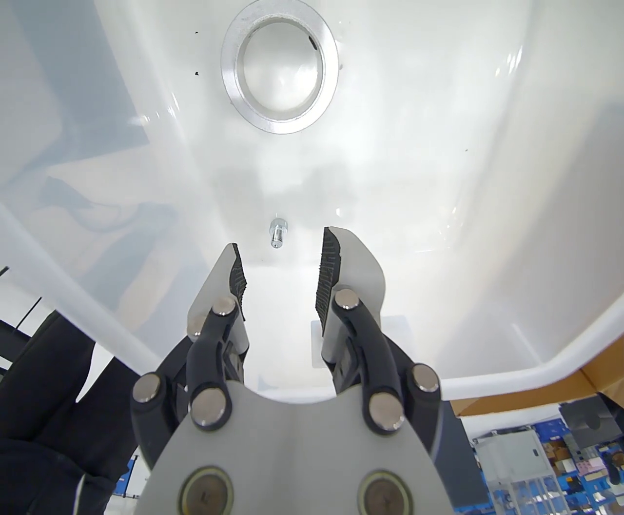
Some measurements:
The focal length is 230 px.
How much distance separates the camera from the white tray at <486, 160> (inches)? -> approximately 5.3 in
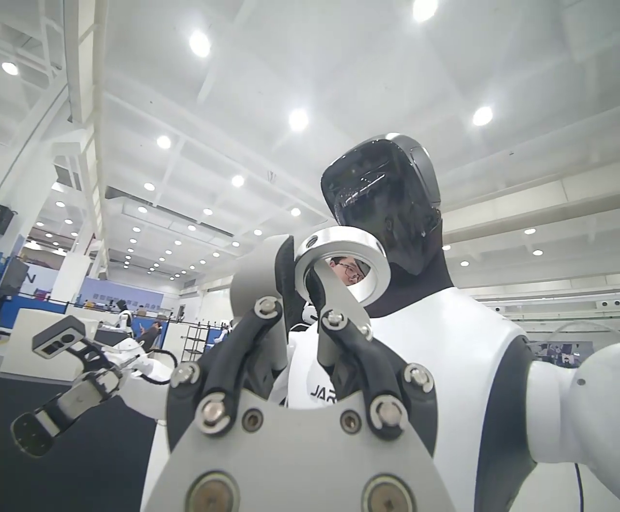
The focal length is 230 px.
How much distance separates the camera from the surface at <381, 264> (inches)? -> approximately 5.1 in
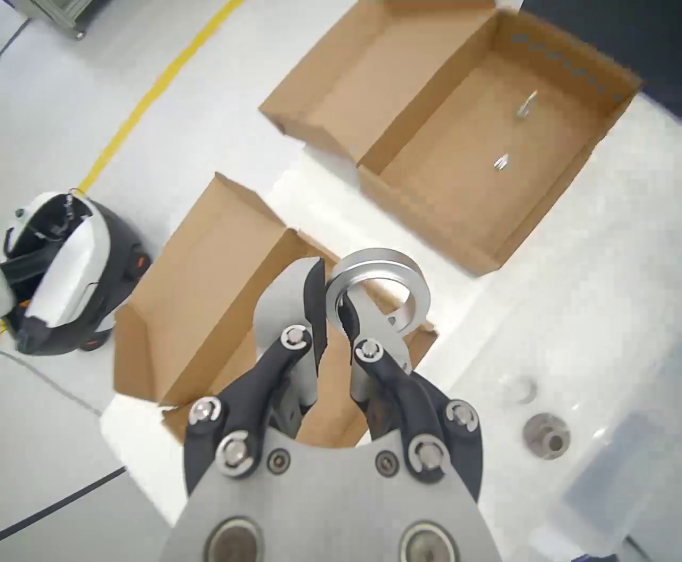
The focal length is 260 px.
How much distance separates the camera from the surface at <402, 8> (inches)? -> approximately 16.3 in
